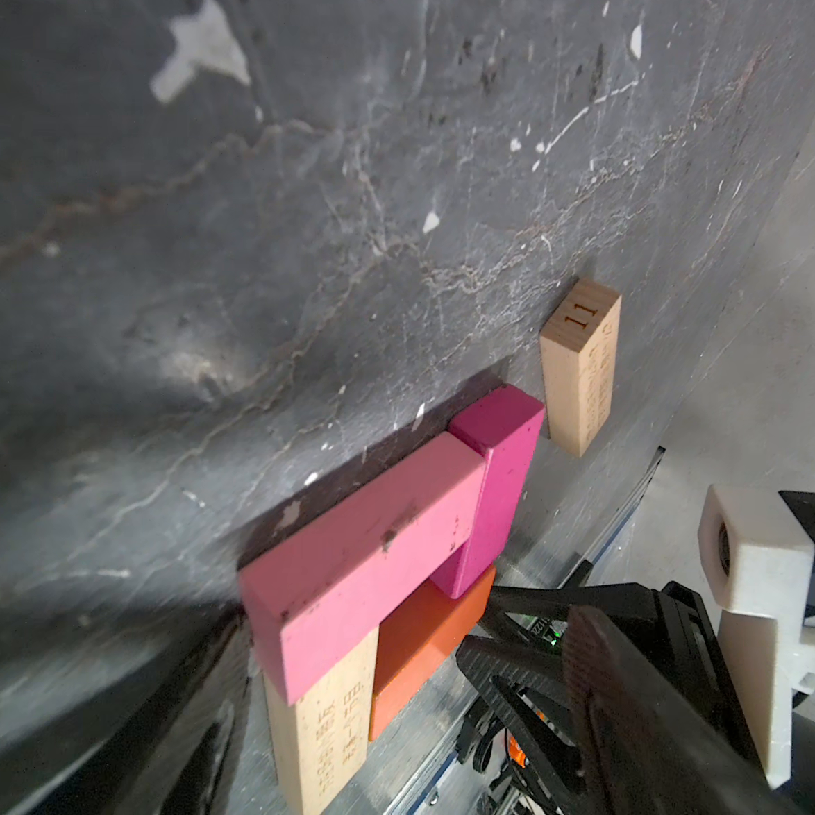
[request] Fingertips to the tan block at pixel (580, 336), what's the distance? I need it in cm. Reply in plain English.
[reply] The separation between the fingertips and the tan block at pixel (580, 336) measures 9.3 centimetres.
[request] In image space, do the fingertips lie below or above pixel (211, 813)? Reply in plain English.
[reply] The fingertips appear above pixel (211, 813) in the picture.
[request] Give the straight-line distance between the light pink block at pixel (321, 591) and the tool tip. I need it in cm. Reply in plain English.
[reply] The Euclidean distance from the gripper fingertips to the light pink block at pixel (321, 591) is 2.3 centimetres.
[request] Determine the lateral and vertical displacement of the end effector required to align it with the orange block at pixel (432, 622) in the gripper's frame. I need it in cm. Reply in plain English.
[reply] Aligning the claw with the orange block at pixel (432, 622) in gripper coordinates takes 0.7 centimetres right and 4.0 centimetres down.
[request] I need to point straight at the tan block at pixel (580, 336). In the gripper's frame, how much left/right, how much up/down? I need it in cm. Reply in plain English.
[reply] In the gripper frame, pointing the fingers straight at the tan block at pixel (580, 336) calls for a shift of 5.1 centimetres right and 3.6 centimetres up.
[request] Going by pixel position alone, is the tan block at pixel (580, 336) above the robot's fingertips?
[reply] Yes.
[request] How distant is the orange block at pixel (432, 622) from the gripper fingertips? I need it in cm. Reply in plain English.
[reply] Measured from the fingertips, the orange block at pixel (432, 622) is 5.3 centimetres away.
